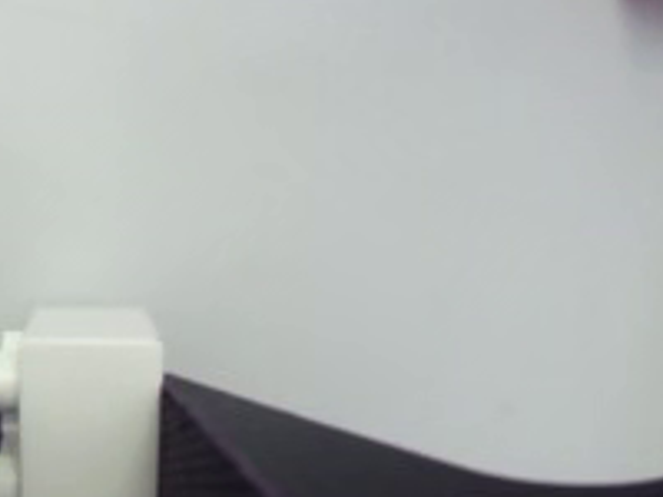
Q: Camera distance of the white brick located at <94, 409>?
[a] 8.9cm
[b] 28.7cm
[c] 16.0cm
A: [a] 8.9cm
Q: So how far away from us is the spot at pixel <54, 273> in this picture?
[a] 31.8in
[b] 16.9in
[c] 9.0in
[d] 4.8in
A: [d] 4.8in
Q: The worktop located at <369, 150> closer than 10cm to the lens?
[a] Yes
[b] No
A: [b] No
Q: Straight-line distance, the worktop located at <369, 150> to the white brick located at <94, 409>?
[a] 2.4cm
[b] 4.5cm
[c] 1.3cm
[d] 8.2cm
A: [d] 8.2cm
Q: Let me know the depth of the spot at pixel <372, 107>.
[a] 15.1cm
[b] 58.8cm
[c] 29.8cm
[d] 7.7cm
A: [a] 15.1cm
